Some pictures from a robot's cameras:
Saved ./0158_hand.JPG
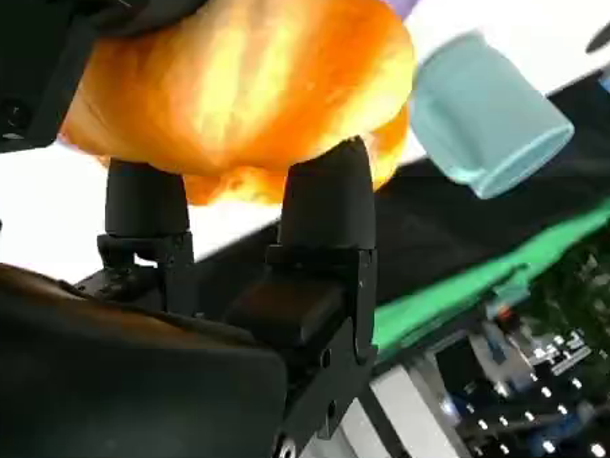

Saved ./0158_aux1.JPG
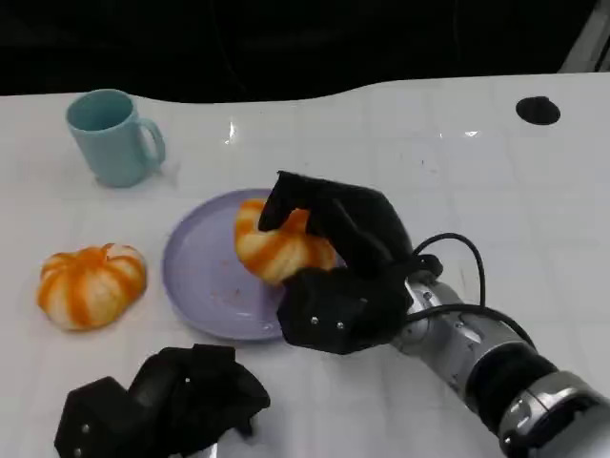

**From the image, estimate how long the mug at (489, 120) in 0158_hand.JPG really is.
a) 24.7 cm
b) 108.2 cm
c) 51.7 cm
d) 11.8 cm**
d

